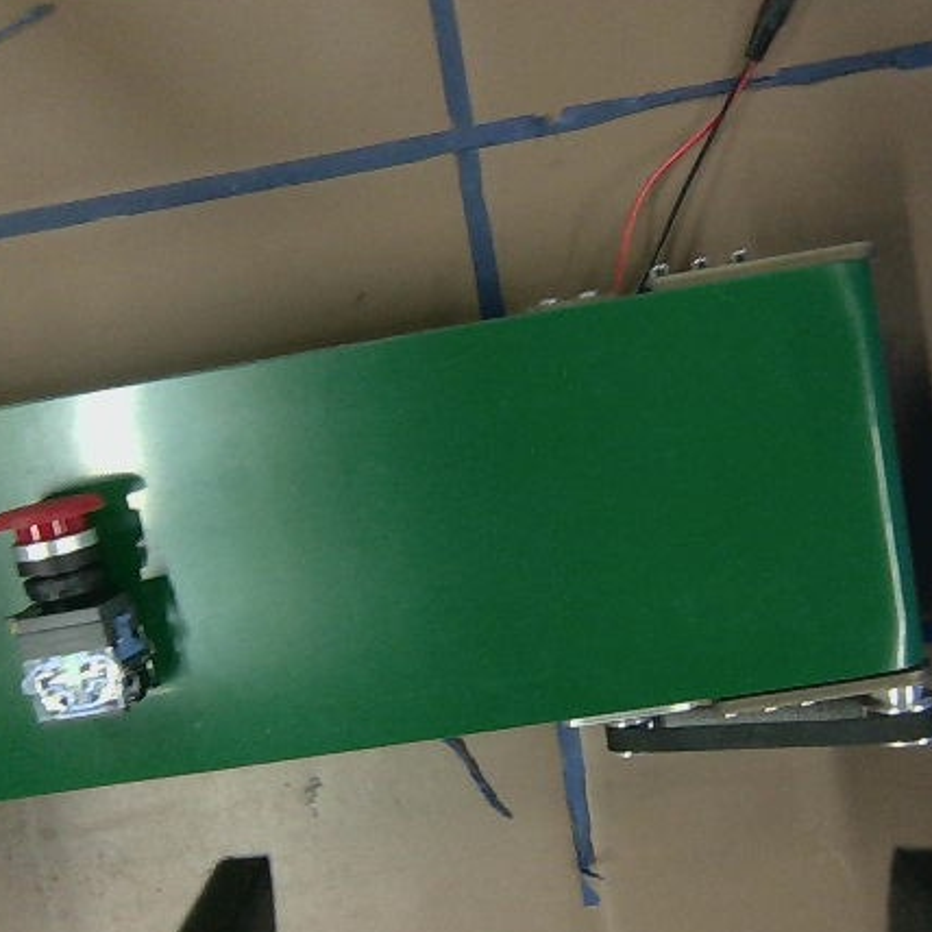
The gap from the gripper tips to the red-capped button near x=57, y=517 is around 27.3 cm.
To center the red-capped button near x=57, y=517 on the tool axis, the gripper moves 17.2 cm to the left and 3.3 cm up.
